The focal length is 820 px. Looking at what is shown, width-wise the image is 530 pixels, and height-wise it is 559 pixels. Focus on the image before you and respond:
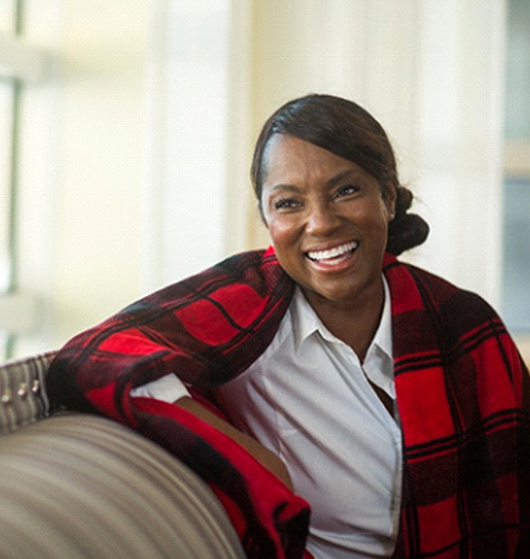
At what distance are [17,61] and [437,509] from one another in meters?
1.67

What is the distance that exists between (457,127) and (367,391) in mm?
1236

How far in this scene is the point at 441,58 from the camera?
7.34ft

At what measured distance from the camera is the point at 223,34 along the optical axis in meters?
2.23

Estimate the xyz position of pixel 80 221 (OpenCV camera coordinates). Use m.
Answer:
(-0.51, -0.16, 2.28)

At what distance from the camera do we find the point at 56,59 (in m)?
2.31

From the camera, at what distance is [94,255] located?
2.27 meters

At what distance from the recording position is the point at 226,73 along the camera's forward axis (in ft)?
7.32

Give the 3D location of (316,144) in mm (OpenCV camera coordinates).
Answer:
(73, -191, 1158)

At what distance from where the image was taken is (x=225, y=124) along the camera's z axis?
223cm

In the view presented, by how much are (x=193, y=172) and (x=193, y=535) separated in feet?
5.35

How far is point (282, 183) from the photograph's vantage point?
1176mm

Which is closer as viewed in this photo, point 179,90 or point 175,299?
point 175,299

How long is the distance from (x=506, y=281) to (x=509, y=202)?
9.3 inches

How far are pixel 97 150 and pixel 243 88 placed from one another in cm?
44

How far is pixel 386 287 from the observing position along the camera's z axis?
1.31 m

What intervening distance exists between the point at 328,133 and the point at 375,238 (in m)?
0.17

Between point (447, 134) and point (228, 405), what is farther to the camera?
point (447, 134)

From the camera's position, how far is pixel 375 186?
4.01ft

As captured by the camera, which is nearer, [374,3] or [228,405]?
[228,405]

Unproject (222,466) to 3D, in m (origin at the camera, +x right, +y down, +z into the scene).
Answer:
(-0.04, 0.18, 0.77)
